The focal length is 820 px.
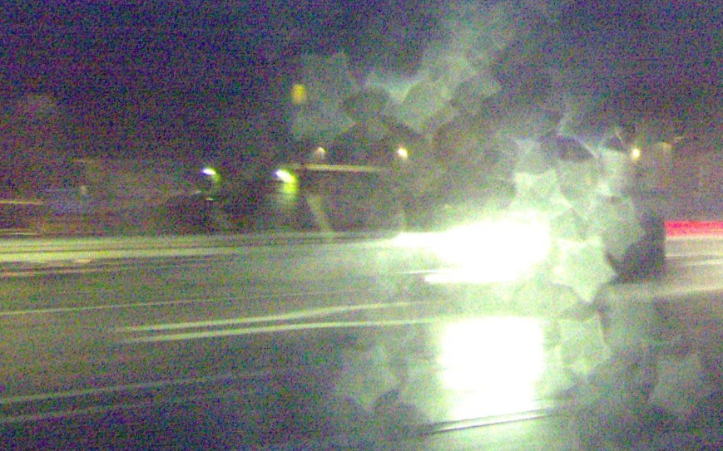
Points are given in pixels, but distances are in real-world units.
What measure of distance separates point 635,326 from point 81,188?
145 feet

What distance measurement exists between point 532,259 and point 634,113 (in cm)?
1832

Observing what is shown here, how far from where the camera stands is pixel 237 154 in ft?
138

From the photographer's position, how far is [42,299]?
38.8ft

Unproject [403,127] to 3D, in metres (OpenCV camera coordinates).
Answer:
(2.74, -5.95, 51.68)

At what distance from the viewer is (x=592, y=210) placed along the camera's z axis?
13.0 m

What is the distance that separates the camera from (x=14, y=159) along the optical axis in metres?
46.4

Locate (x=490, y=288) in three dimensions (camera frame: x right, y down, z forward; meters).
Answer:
(1.79, 0.84, 11.29)

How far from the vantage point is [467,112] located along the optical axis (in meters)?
60.1

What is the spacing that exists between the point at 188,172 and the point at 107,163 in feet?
14.1

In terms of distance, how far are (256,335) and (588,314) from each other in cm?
358

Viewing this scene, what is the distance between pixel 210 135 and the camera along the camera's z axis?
43982mm

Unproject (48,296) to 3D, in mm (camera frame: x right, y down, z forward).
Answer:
(-4025, 869, 11860)

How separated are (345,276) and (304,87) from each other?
4360 cm

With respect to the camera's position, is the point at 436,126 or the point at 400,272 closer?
the point at 400,272

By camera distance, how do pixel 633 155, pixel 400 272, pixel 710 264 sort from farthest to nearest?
pixel 633 155
pixel 400 272
pixel 710 264

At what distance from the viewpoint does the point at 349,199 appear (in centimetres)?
5163

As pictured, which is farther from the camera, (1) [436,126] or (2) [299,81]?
(1) [436,126]

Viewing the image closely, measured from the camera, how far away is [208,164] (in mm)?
42059

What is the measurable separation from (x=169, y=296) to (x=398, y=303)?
320 centimetres

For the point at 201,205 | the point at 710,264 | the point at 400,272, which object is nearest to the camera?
the point at 710,264

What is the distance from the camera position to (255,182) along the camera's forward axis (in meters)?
43.1

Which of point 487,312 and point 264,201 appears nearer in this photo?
point 487,312
